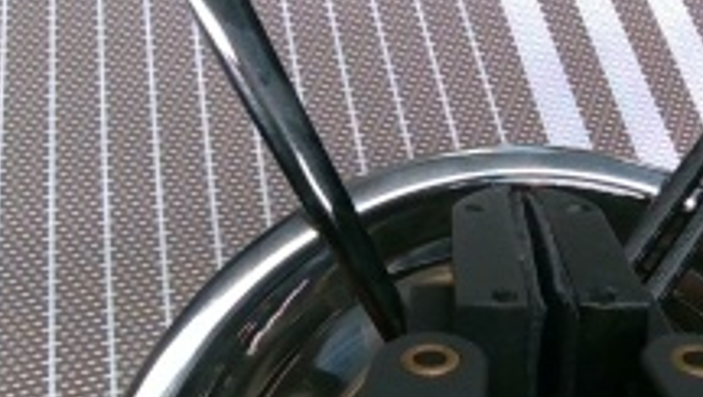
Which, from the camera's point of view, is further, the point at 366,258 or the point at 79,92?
the point at 79,92

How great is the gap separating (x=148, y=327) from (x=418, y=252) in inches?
3.33

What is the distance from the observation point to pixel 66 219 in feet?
0.605

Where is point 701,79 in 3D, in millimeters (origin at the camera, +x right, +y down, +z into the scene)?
(102, -35, 193)

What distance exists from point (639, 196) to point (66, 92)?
0.157 meters

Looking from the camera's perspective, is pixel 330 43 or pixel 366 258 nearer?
pixel 366 258

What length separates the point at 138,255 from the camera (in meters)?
0.179

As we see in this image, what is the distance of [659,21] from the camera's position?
203 millimetres

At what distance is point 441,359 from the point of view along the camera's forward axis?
0.236ft

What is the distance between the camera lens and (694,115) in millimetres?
188

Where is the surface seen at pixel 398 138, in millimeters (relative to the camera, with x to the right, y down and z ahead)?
(13, -16, 190)

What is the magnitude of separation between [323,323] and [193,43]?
123 mm

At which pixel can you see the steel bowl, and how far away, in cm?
(261,291), 10.3 cm

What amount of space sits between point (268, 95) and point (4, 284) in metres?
0.106

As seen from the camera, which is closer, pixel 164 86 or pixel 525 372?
pixel 525 372

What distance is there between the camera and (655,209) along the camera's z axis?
9.9 cm

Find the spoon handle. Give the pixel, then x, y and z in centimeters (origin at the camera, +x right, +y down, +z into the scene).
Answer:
[242, 92], at (-1.5, -1.5, 10.6)

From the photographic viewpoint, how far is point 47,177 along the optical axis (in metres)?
0.190

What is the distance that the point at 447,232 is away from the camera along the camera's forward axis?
0.366 feet
